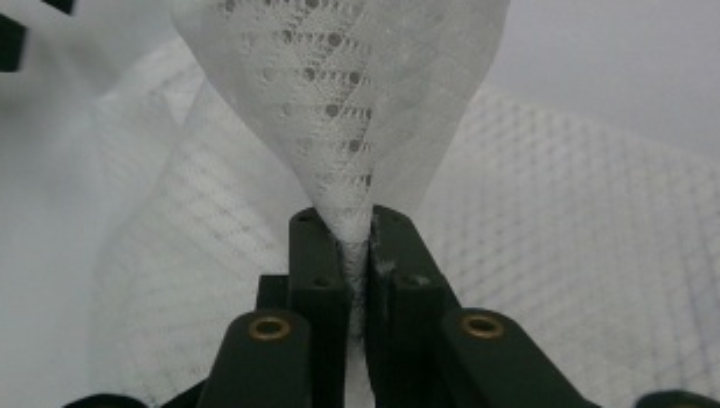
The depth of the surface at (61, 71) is 0.302 m.
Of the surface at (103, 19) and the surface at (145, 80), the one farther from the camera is the surface at (103, 19).
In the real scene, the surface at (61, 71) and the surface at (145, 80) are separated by 0.070 m, point to point.
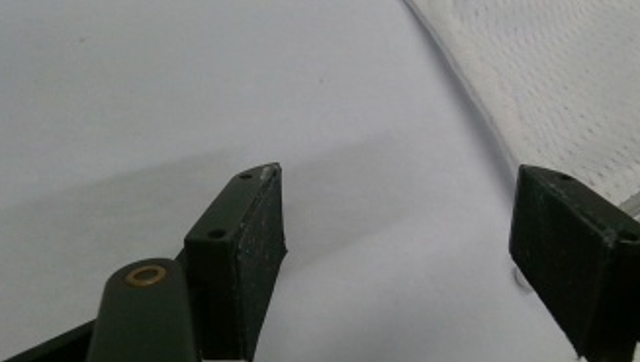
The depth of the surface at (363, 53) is 0.159 m.
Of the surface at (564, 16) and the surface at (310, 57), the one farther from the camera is the surface at (564, 16).
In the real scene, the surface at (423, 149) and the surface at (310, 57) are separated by 0.052 m, point to point.
